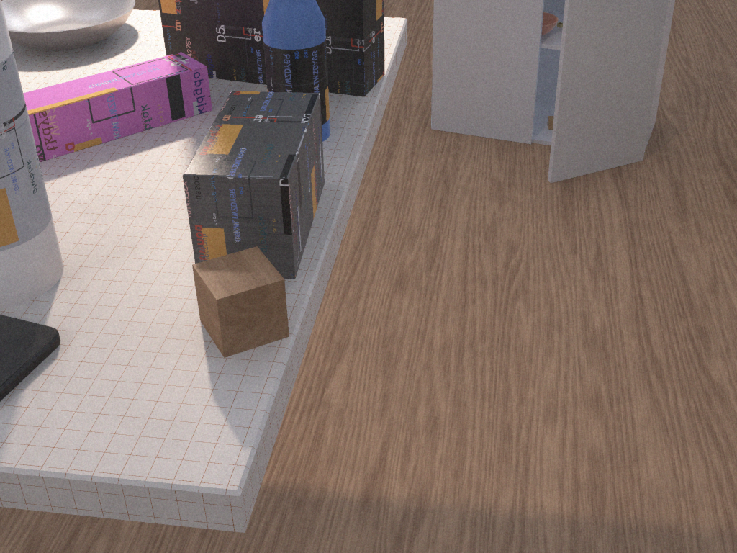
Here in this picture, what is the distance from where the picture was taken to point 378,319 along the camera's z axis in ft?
6.025

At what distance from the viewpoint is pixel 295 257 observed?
1.991ft

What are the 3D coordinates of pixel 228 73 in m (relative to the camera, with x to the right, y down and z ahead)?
(-0.133, -0.192, 0.892)

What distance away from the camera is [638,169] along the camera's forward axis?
2337mm

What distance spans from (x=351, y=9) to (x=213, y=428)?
451 mm

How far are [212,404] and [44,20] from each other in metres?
0.679

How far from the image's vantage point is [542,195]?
2.237 m

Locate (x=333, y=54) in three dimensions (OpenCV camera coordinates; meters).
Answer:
(-0.031, -0.199, 0.844)

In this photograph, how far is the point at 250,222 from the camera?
59.0 cm

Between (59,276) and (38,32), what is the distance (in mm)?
404

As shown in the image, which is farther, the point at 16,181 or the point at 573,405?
the point at 573,405

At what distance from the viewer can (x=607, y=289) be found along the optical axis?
1.905 m

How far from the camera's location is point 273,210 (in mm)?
583

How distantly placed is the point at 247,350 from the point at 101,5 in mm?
636

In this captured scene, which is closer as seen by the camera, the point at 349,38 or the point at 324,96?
the point at 324,96

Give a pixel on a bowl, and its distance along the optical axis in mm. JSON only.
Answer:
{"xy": [64, 19], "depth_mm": 1035}

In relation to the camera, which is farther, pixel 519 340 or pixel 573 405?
pixel 519 340

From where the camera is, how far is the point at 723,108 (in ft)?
8.640
